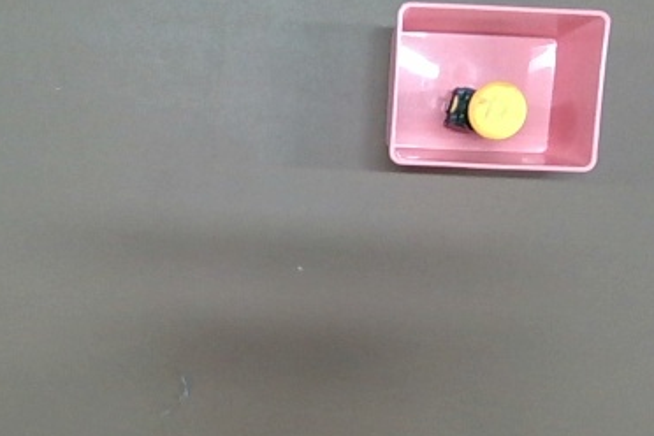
Taking depth into account, what's the distance between the yellow button at pixel [496, 108] and the pink box at pixel [544, 50] in mm?
115

In the real world, how wide is the yellow button at pixel [496, 108] in mm?
38

Could you check which is nearer to the camera, the pink box at pixel [544, 50] or the yellow button at pixel [496, 108]?
yellow button

